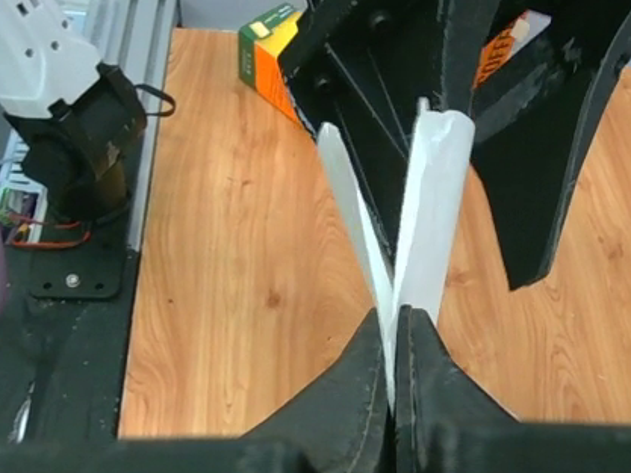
- direct distance the surface at <171, 2>–the surface at <76, 70> (inches): 13.4
- depth of the surface at <288, 271> (inches): 23.4
- lens-to-surface at <3, 159> distance (inches): 25.0
- depth reading for the surface at <76, 70> (inches): 18.9
- Euclidean distance the surface at <47, 21> to the surface at <288, 271> (inches): 10.6
- the surface at <171, 2> depth (from camera) (inches): 30.8
- the surface at <3, 159> ↔ the surface at <105, 6> distance (inches): 9.3
